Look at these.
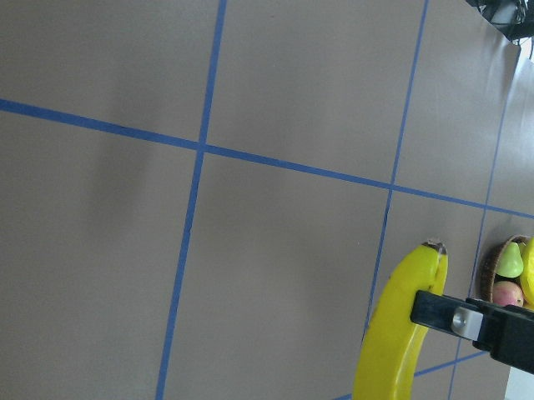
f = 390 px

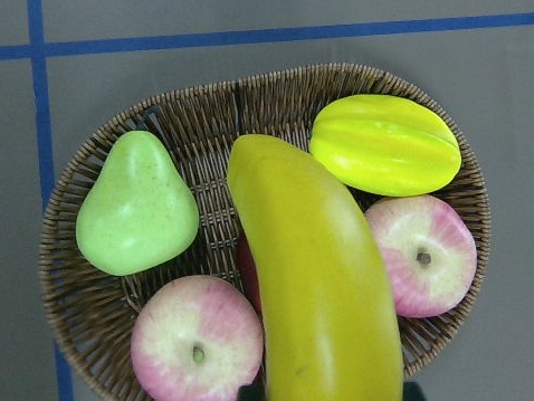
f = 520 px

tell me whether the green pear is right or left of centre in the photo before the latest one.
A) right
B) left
A
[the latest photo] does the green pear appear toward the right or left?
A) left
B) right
A
